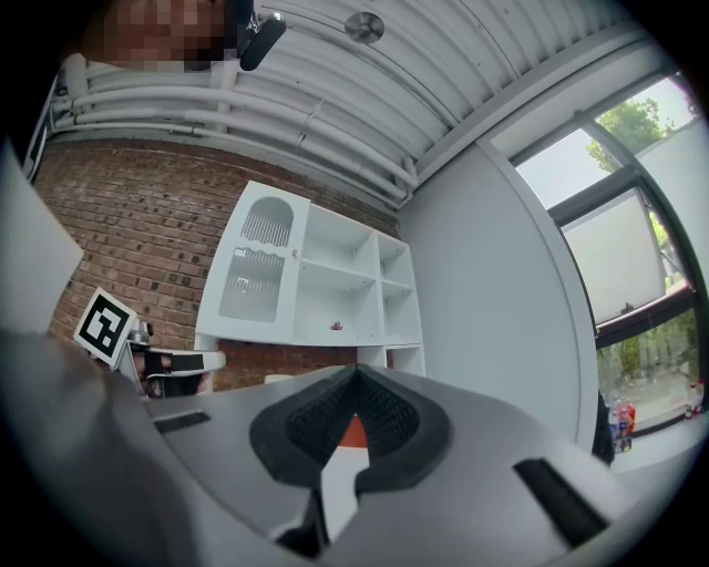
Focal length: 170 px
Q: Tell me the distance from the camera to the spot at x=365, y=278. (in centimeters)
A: 85.2 centimetres
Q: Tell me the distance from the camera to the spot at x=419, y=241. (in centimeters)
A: 145.3 centimetres
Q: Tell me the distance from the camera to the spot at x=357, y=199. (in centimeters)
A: 154.4 centimetres
